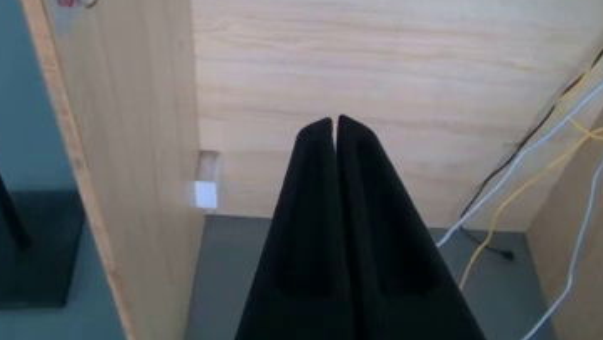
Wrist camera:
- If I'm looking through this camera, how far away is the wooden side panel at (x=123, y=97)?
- 52.8 cm, roughly.
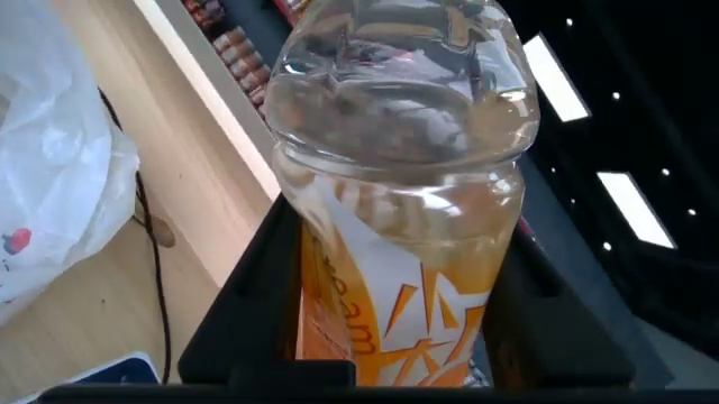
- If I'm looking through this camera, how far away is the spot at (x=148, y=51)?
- 48.0 cm, roughly.
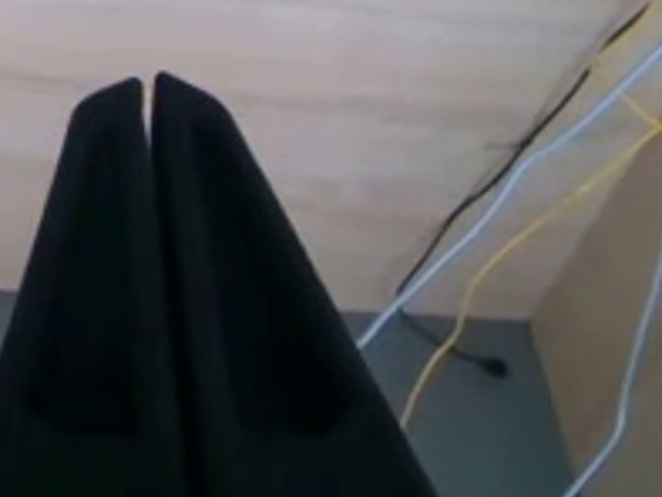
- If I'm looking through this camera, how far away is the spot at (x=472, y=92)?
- 109.6 cm, roughly.
